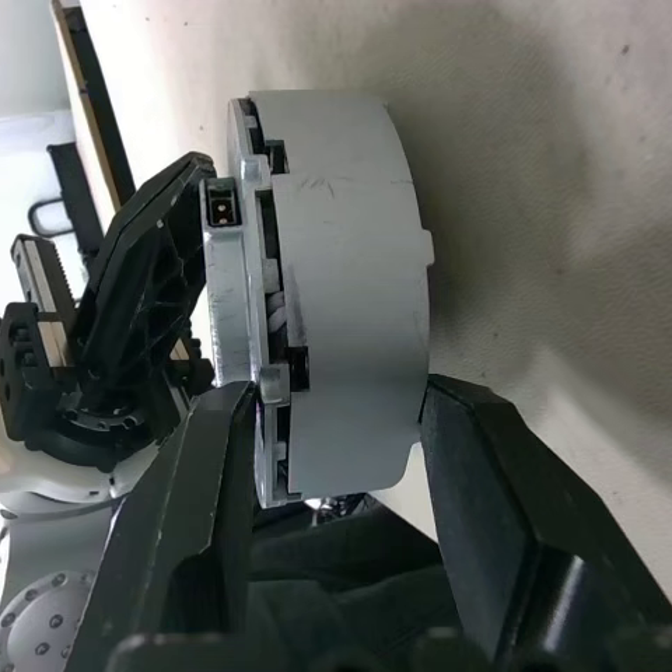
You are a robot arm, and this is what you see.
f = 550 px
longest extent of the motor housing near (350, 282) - 3 in
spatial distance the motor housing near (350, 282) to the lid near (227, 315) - 1 in
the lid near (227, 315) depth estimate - 4 in
